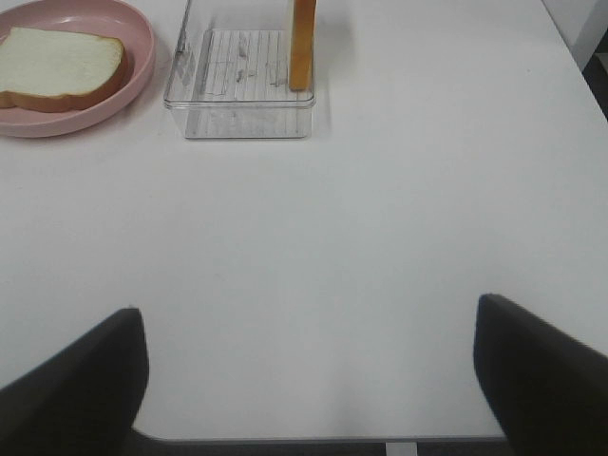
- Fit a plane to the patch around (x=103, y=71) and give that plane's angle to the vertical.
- Around 89 deg.
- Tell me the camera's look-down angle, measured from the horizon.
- Around 57 deg.
